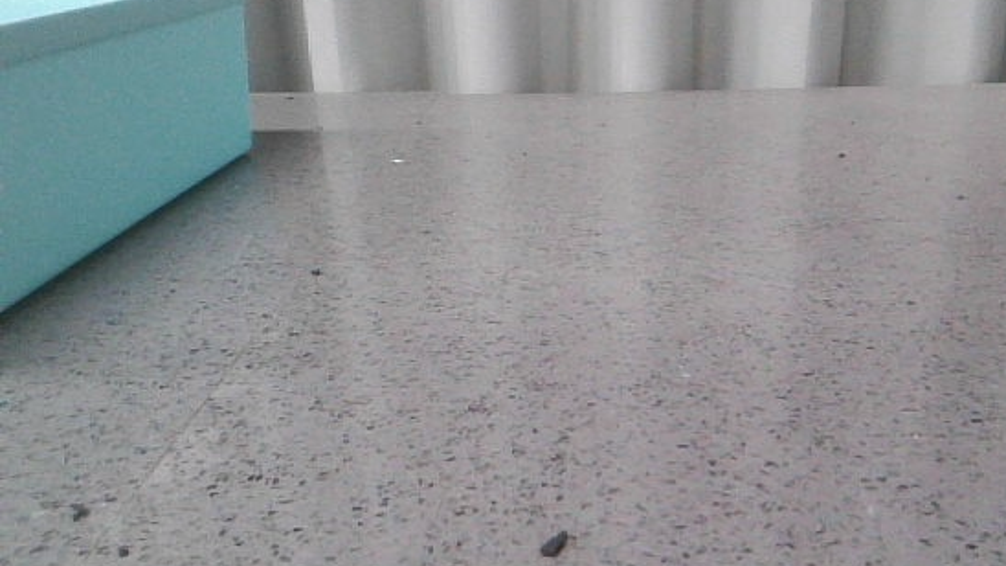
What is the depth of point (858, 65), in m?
0.787
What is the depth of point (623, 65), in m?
0.716
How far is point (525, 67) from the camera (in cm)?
74.6
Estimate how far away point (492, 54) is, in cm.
71.2
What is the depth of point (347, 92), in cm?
72.7
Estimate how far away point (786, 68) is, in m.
0.712
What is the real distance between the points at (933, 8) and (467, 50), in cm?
37.2
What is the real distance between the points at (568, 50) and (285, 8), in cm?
25.6
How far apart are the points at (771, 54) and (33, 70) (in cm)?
52.6
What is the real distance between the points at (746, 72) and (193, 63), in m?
0.437
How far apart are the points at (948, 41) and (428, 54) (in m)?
0.434
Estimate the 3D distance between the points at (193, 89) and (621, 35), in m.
0.344
